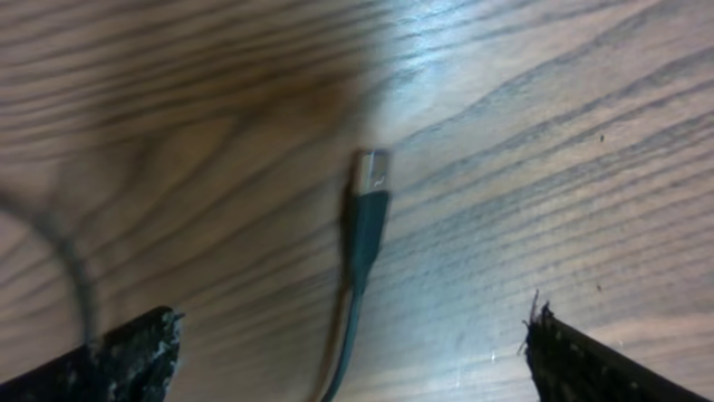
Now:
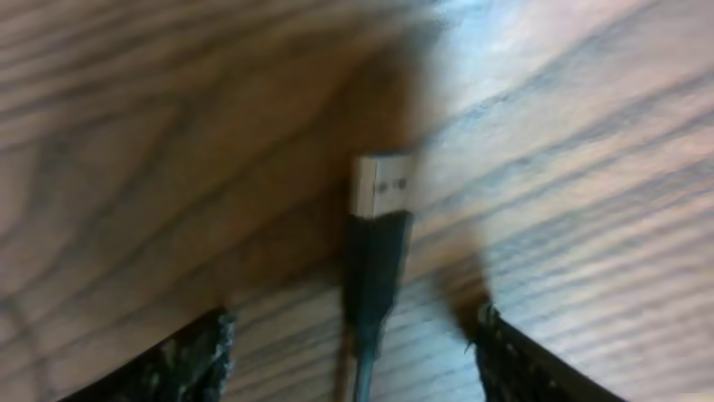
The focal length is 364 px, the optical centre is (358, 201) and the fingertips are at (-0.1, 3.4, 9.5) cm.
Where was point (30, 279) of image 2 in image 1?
[120, 233]
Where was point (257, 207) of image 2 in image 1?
[286, 185]
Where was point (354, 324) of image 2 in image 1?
[348, 267]
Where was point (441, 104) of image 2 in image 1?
[412, 121]
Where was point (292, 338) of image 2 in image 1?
[305, 282]
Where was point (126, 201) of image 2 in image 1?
[195, 179]
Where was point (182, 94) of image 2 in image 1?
[242, 108]
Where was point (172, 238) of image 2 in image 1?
[225, 206]
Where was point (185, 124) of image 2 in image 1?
[243, 128]
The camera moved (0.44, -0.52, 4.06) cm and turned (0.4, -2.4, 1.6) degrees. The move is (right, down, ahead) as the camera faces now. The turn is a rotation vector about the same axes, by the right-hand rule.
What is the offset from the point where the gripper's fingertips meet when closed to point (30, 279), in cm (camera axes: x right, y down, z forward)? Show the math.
In image 1: (120, 233)
Lens distortion: small
Without the rotation = (120, 233) rotated by (-0.4, 2.4, -1.6) degrees = (142, 241)
Shift in x = 142 - 30 = 112 px
Pixels from centre = 142 - 358 = -216 px
Depth = (focal length × move right - pixels from centre × move ahead) / shift = (364 × 0.44 - (-216) × 4.06) / 112 = (160.16 - (-876.96)) / 112 = 1037.12 / 112 = 9.3 cm
Right of the camera = (x - centre x) × depth / focal length = (30 - 358) × 9.3 / 364 = -8.4 cm
Down from the camera = (y - centre y) × depth / focal length = (279 - 201) × 9.3 / 364 = 2.0 cm
From the fingertips = (right, down, depth) - fingertips = (-8.4, 2.0, 9.3) - (-0.1, 3.4, 9.5) = (-8.3, -1.4, -0.2) cm
Between the fingers? no
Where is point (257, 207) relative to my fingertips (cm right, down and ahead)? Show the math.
In image 1: (286, 185)
Lens distortion: small
Without the rotation = (286, 185) rotated by (-0.4, 2.4, -1.6) degrees = (301, 189)
Shift in x = 301 - 257 = 44 px
Pixels from centre = 301 - 358 = -57 px
Depth = (focal length × move right - pixels from centre × move ahead) / shift = (364 × 0.44 - (-57) × 4.06) / 44 = (160.16 - (-231.42)) / 44 = 391.58 / 44 = 8.9 cm
Right of the camera = (x - centre x) × depth / focal length = (257 - 358) × 8.9 / 364 = -2.5 cm
Down from the camera = (y - centre y) × depth / focal length = (207 - 201) × 8.9 / 364 = 0.1 cm
From the fingertips = (right, down, depth) - fingertips = (-2.5, 0.1, 8.9) - (-0.1, 3.4, 9.5) = (-2.4, -3.3, -0.6) cm
Between the fingers? no
